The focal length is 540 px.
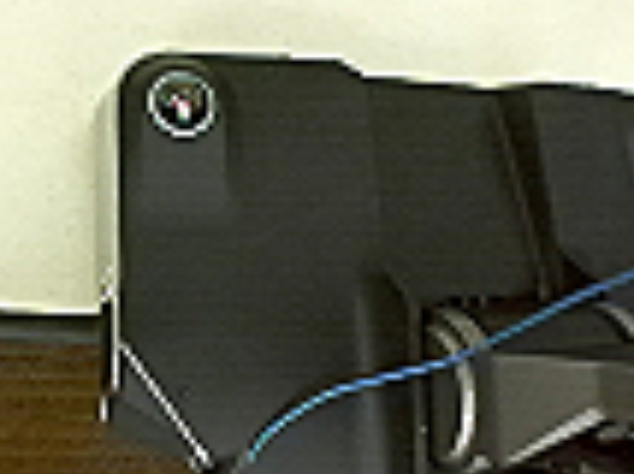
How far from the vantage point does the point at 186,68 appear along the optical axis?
0.452 meters

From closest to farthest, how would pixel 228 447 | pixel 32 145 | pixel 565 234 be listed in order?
pixel 228 447, pixel 565 234, pixel 32 145

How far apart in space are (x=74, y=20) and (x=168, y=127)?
37.3 cm

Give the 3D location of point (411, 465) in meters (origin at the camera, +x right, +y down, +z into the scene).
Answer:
(0.072, 0.173, 0.402)

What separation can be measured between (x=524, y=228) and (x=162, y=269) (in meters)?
0.367

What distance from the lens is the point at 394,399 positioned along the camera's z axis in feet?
1.366

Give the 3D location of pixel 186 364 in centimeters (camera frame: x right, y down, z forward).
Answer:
(-9.9, 9.7, 40.8)

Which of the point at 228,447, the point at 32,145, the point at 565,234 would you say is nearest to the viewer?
the point at 228,447

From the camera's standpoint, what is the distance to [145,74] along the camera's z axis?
0.445 meters

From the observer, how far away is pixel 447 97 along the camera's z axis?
0.588 m

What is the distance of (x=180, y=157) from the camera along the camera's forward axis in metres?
0.444

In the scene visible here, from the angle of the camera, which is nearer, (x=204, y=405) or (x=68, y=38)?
(x=204, y=405)

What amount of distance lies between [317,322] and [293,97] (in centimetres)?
20.1

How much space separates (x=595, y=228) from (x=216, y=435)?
0.426 m

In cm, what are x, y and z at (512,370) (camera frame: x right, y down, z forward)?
(13.1, 9.0, 35.6)

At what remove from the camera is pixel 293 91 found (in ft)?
1.588

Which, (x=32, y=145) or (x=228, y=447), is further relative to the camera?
(x=32, y=145)

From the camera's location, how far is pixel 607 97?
59.4cm

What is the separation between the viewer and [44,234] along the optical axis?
2.174 feet

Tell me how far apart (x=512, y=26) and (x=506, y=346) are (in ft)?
2.141

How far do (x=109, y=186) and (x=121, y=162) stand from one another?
0.072 feet

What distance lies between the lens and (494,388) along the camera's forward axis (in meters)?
0.365
